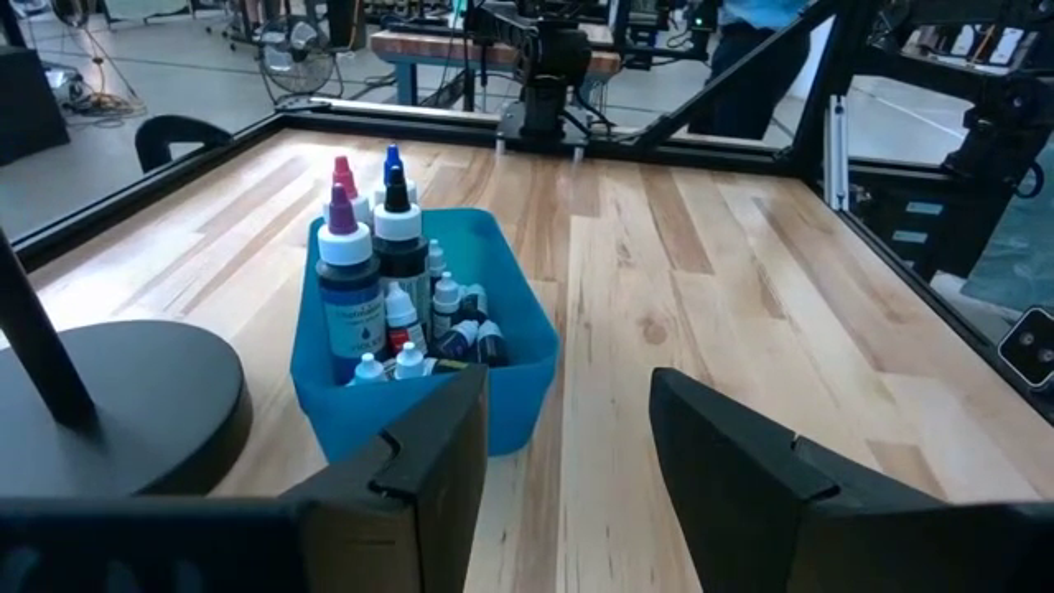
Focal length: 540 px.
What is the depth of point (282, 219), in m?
0.51
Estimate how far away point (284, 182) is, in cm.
59.1
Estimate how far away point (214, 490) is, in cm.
26.0
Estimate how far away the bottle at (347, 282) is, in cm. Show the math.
Actual size ≈ 3.1 cm
Edge pixels: (320, 288), (379, 277)
Apparent size = √((379 - 320)² + (288 - 277)²) = 60 px
Depth = focal length · actual size / apparent size = 540 · 3.1 / 60 = 27.9 cm
